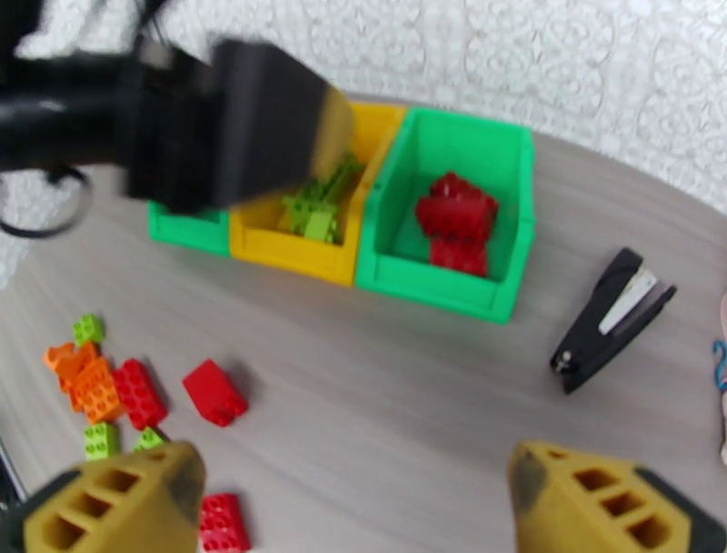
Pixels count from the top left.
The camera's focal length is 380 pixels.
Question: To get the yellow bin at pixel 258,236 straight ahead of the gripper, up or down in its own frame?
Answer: down

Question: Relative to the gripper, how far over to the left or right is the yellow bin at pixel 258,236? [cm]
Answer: 8.9 to the left

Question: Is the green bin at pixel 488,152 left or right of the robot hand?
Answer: right

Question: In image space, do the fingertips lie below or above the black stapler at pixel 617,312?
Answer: Below

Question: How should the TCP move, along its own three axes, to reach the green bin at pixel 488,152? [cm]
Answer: 12.1 to the right, 3.9 up and 29.8 forward

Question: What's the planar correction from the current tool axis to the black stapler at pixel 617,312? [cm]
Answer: 20.6 to the right and 5.5 down

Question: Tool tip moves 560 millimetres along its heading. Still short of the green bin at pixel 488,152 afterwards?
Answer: No

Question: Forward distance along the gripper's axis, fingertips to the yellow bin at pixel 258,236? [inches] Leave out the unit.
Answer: 9.4

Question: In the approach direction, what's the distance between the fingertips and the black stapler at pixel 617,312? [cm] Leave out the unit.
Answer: 15.5

